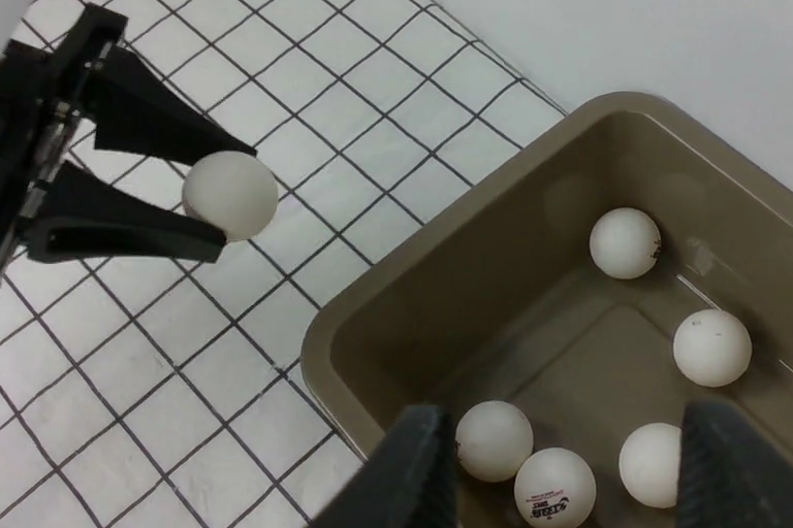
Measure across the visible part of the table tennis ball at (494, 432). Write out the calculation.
True size ≈ 4.0 cm
Endpoints: (494, 400), (494, 482)
Apparent size = 482 - 400 = 82 px
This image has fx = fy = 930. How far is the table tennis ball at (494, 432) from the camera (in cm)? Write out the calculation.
Depth = focal length * true size / apparent size = 930 * 4.0 / 82 = 45.4 cm
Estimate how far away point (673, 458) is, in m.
0.45
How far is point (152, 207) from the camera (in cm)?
35.4
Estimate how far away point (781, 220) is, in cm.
44.8
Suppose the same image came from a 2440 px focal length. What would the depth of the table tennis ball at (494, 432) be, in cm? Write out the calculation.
Depth = focal length * true size / apparent size = 2440 * 4.0 / 82 = 119.0 cm
